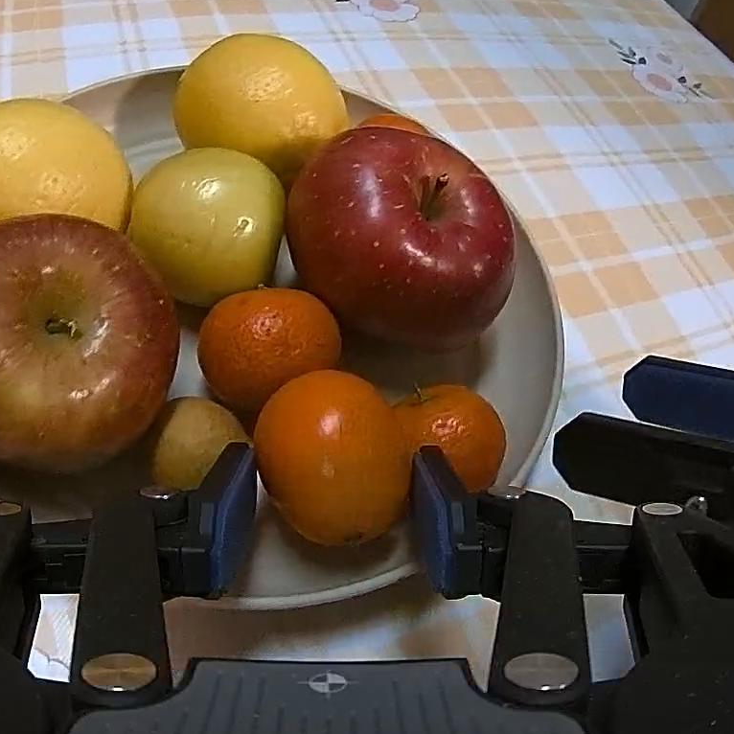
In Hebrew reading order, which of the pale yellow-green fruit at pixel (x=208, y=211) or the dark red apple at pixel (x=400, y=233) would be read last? the pale yellow-green fruit
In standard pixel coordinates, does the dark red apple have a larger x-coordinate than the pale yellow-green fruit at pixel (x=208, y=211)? yes
